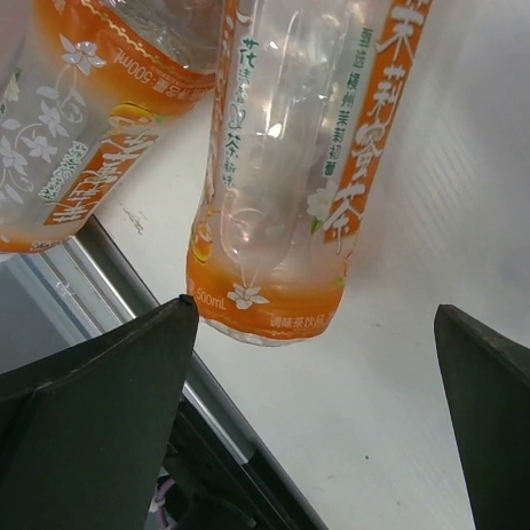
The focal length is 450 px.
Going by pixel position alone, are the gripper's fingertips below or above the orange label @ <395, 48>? below
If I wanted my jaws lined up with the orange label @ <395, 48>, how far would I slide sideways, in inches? 0.9 to the right
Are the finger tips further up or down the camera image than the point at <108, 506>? up
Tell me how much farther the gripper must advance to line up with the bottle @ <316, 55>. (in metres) 0.038
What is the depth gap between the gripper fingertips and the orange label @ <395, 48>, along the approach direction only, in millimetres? 45
